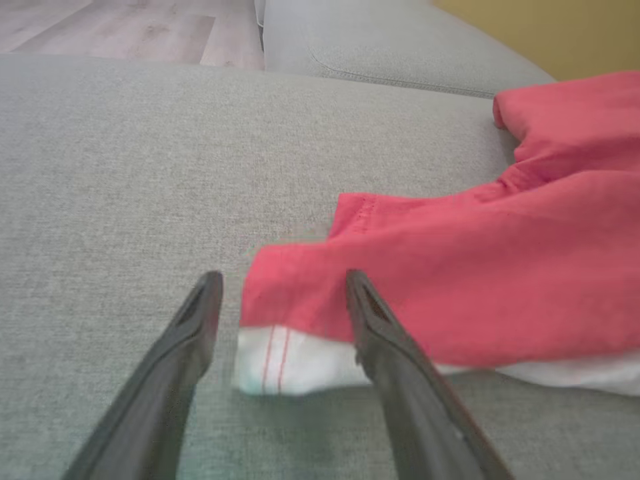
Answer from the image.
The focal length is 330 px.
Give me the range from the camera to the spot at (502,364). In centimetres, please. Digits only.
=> 13.3
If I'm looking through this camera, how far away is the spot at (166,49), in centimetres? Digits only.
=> 139.9
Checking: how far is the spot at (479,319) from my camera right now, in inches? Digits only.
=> 5.2
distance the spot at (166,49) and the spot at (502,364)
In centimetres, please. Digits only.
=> 173.1
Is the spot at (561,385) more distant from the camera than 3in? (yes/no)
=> Yes.
